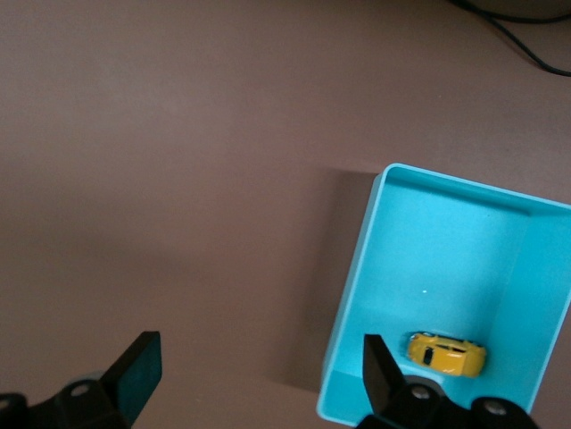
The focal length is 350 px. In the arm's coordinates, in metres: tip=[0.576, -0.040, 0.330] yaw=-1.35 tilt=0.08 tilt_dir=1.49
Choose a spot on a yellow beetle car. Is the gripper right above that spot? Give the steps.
Yellow beetle car: pixel (451, 357)
Spot straight below the gripper: (296, 235)
Gap right in the image ≈ 0.211 m
Gap up in the image ≈ -0.163 m
Image right, in the arm's axes = (cos(yaw), sin(yaw)) = (cos(-1.35), sin(-1.35)) = (0.219, -0.976)
Image up, in the arm's axes = (-sin(yaw), cos(yaw)) = (0.976, 0.219)
Move = gap right × image right + gap up × image up = 0.211 × (0.219, -0.976) + (-0.163) × (0.976, 0.219) = (-0.113, -0.242) m
Goal = tip + move = (0.576, -0.040) + (-0.113, -0.242) = (0.463, -0.282) m
Distance to move = √((-0.113)² + (-0.242)²) = 0.267 m
Lined up (within 0.02 m)? 0.267 ≥ 0.02, so no
